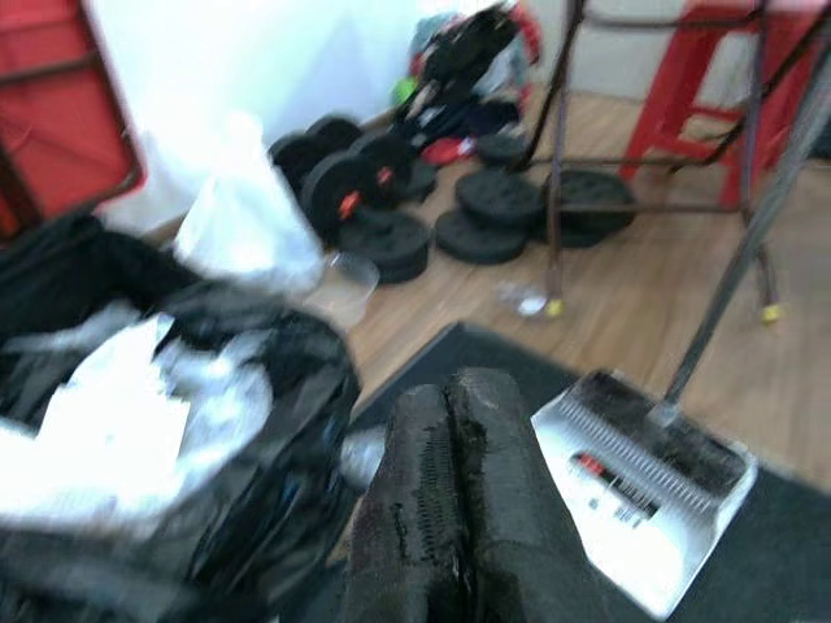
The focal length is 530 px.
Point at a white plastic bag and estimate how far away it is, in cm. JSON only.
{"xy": [247, 234], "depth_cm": 101.8}
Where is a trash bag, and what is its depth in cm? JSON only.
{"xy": [229, 557], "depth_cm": 51.9}
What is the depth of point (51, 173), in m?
0.857
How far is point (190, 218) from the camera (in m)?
0.992
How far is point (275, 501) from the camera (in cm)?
57.7
